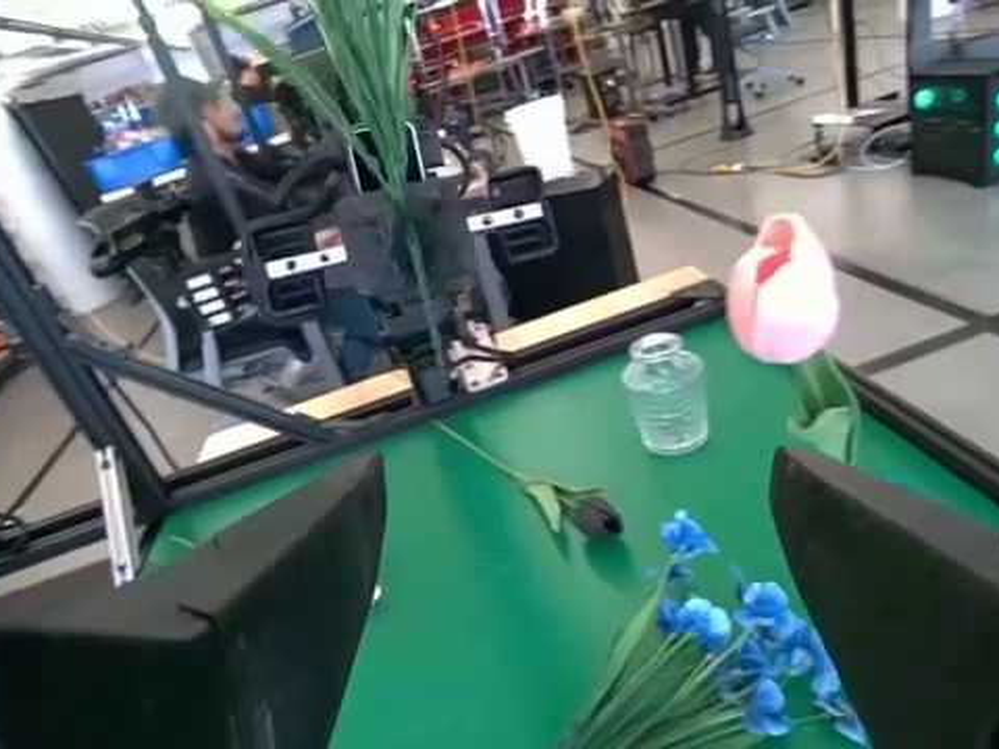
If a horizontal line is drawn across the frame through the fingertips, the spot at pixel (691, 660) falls below it.
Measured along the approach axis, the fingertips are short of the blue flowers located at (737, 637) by 22.3 cm.
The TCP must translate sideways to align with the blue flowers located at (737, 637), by 12.6 cm right.
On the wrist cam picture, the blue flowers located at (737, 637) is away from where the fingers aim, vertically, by 23.5 cm down.
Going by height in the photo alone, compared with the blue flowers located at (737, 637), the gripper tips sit higher.
